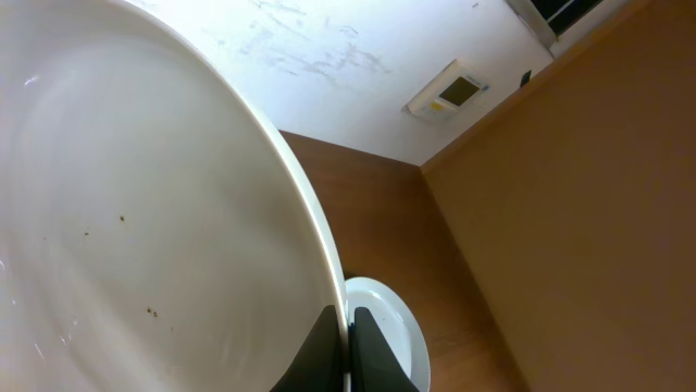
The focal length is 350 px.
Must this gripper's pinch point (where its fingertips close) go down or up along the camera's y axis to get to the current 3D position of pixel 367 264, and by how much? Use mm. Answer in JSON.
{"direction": "down", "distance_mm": 77}

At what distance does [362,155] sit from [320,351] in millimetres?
703

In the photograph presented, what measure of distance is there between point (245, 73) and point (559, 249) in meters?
0.640

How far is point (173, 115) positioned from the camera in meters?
0.103

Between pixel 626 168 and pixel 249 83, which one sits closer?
pixel 249 83

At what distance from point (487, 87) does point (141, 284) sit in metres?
0.724

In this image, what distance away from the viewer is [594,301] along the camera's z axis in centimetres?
62.2

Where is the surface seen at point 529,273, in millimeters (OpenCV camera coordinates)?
(368, 158, 701)

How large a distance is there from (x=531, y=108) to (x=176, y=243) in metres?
0.797

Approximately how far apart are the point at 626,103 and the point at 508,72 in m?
0.211

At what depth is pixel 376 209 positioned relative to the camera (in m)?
0.677

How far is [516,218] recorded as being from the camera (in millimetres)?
733

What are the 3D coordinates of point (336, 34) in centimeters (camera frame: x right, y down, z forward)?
(-1.1, -22.1, 48.5)

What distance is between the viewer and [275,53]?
1.582 feet

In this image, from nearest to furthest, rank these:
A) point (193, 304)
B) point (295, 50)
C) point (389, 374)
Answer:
point (389, 374) < point (193, 304) < point (295, 50)

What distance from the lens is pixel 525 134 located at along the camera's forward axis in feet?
2.436

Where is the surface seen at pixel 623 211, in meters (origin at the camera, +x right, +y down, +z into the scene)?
(0.488, 0.030, 0.612)

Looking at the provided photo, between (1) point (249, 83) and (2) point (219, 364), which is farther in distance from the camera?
(1) point (249, 83)

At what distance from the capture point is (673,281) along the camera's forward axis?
55.8 centimetres

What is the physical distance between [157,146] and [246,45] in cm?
39.6

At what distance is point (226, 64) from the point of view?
47.1 centimetres

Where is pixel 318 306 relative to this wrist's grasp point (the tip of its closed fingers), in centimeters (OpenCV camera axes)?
(-0.8, -0.3, 0.7)

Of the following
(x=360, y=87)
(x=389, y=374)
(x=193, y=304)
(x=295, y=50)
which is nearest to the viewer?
(x=389, y=374)

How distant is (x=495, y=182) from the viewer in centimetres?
77.4

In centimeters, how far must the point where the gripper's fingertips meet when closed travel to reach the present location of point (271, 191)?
4.1

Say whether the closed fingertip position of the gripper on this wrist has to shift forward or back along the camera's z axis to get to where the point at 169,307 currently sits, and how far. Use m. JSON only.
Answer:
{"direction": "forward", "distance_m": 0.031}

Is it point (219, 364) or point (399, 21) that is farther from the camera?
point (399, 21)
